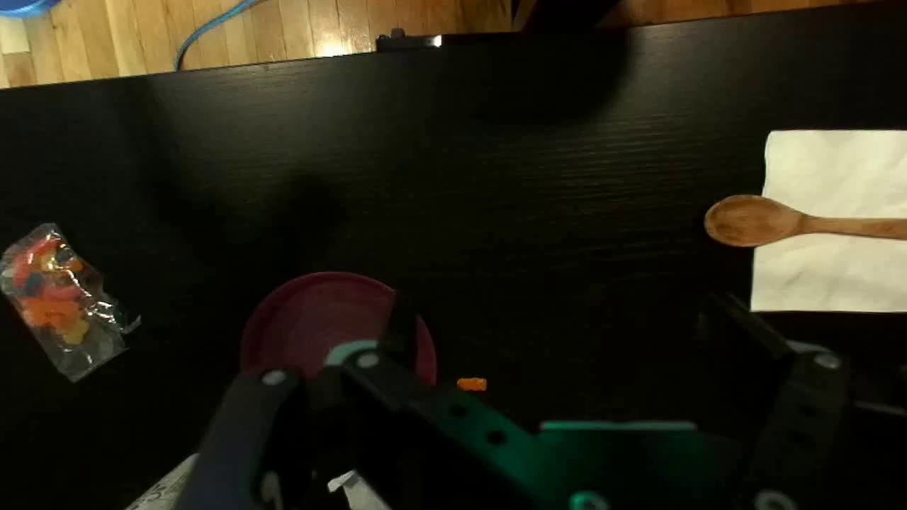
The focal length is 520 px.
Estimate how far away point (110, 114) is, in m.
0.474
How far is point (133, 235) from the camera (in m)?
0.496
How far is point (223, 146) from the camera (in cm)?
47.6
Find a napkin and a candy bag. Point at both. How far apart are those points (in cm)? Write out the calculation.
Napkin: pixel (829, 283), depth ≈ 48.1 cm
Candy bag: pixel (60, 305), depth ≈ 50.6 cm
Difference in the image plane ≈ 73.0 cm
Depth difference = 50.6 - 48.1 = 2.5 cm
Straight-line distance = √(difference in the image plane² + depth difference²) = √(73.0² + 2.5²) = 73.0 cm
